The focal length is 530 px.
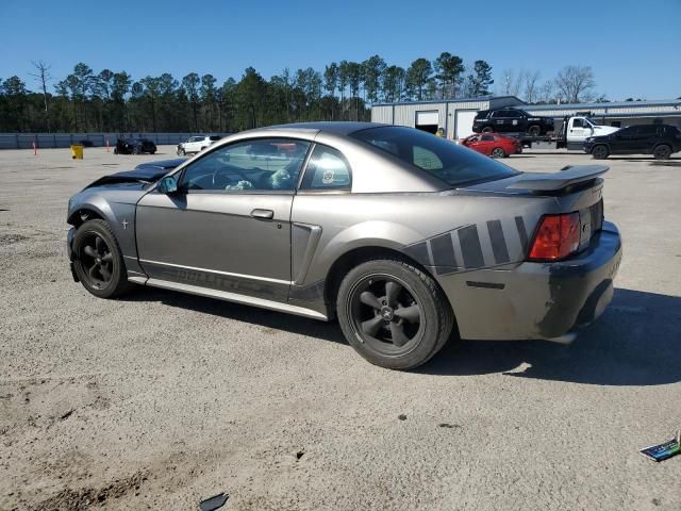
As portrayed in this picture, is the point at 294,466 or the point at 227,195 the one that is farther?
the point at 227,195

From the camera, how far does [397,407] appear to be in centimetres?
284

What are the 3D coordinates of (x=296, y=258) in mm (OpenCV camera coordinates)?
(-288, 17, 3465)

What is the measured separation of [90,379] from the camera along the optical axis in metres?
3.21

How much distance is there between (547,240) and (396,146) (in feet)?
4.02

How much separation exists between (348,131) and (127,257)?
2158 mm

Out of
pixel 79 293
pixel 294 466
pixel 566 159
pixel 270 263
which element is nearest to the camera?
pixel 294 466

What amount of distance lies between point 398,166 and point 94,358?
7.67 feet

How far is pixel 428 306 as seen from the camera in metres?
3.04

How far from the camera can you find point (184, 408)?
287 centimetres

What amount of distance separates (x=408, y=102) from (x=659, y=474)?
5790 centimetres

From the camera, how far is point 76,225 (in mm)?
5035

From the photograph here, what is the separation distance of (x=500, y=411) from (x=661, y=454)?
73 centimetres

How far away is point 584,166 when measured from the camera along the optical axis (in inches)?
152

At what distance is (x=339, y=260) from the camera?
3.32 metres

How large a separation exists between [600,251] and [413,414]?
1458 mm

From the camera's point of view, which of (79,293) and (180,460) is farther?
(79,293)

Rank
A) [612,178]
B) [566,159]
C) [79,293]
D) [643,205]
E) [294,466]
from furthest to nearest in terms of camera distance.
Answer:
[566,159], [612,178], [643,205], [79,293], [294,466]

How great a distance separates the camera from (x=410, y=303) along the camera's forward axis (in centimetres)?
322

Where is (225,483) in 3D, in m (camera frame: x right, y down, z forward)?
(-0.48, 0.96, 2.23)

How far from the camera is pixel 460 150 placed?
12.8ft

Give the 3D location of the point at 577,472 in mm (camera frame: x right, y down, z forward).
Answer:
(1007, 921, 2262)
